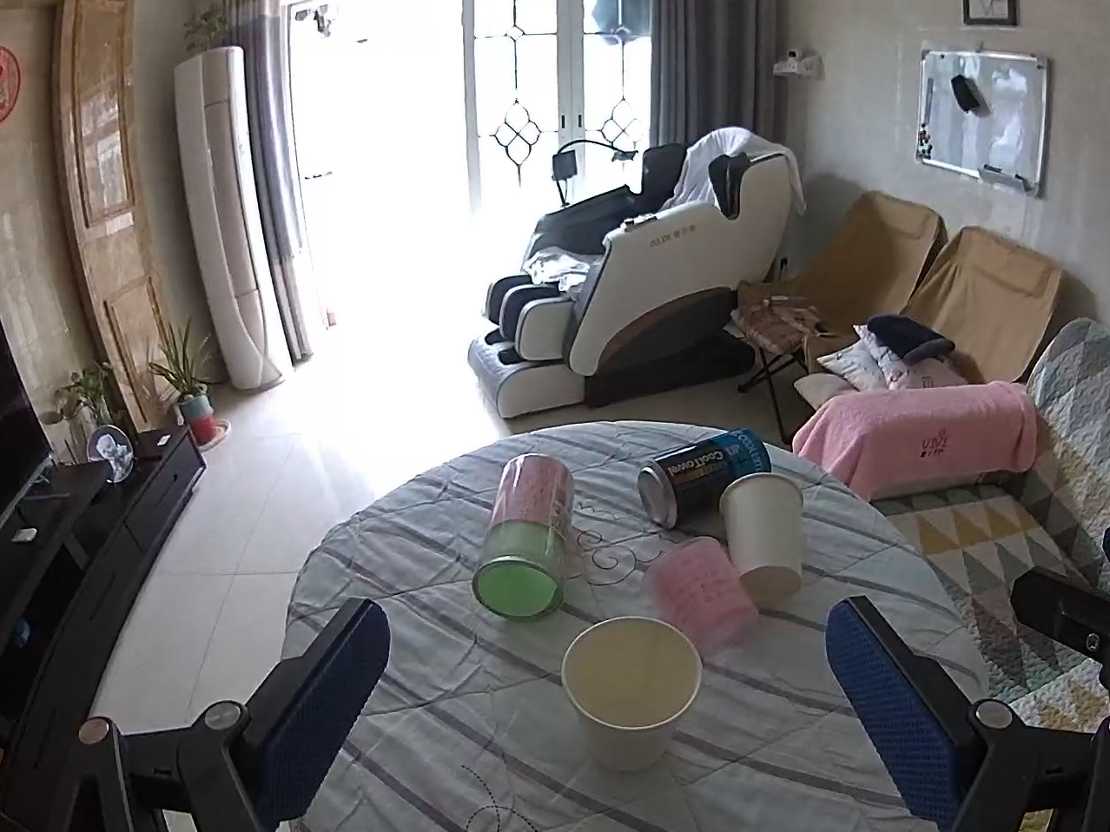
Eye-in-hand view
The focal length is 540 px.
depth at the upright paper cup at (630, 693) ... 27 centimeters
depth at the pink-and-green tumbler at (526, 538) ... 37 centimeters
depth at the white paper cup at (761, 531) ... 39 centimeters
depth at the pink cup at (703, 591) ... 34 centimeters
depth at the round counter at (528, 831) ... 25 centimeters
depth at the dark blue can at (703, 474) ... 44 centimeters
